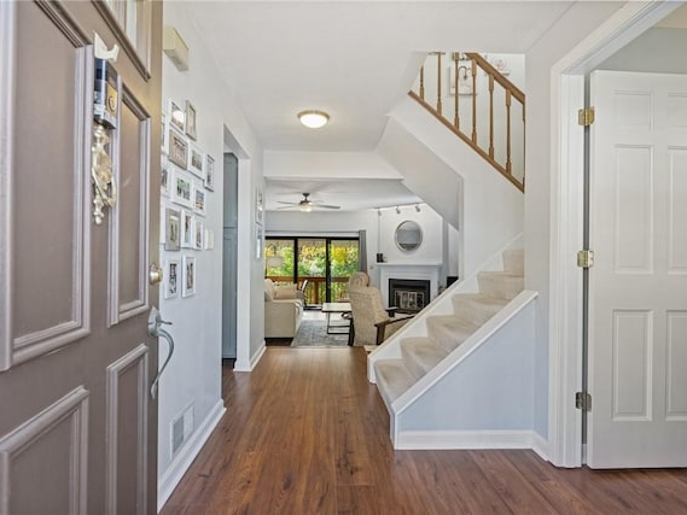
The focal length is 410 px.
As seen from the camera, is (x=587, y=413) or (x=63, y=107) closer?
(x=63, y=107)

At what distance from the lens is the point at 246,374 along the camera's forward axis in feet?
12.7

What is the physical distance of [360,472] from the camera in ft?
6.84

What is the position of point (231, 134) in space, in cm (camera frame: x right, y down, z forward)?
(-87, -95, 313)

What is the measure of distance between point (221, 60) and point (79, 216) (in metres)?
2.27

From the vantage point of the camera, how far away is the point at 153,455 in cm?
119

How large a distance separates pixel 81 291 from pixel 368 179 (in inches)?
175

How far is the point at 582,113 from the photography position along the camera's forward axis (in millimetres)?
2134

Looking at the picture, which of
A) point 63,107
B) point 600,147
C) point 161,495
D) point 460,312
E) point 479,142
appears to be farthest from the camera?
point 479,142

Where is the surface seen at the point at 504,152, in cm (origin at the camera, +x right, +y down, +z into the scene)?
(159, -104, 407)

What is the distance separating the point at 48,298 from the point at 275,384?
311cm

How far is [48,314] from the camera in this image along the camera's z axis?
0.64 m

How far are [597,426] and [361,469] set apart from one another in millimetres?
1236

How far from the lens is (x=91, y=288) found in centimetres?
76

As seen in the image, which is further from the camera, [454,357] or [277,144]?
[277,144]

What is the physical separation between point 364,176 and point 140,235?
4.09 metres

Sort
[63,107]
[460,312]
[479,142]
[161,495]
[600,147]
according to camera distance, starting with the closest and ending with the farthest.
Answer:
[63,107]
[161,495]
[600,147]
[460,312]
[479,142]

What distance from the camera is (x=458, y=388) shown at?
2373 millimetres

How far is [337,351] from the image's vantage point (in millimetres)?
4836

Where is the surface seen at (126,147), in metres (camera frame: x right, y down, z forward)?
(-0.49, -0.25, 0.92)

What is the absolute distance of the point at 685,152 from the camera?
6.90 ft

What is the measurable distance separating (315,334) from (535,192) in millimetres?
4925
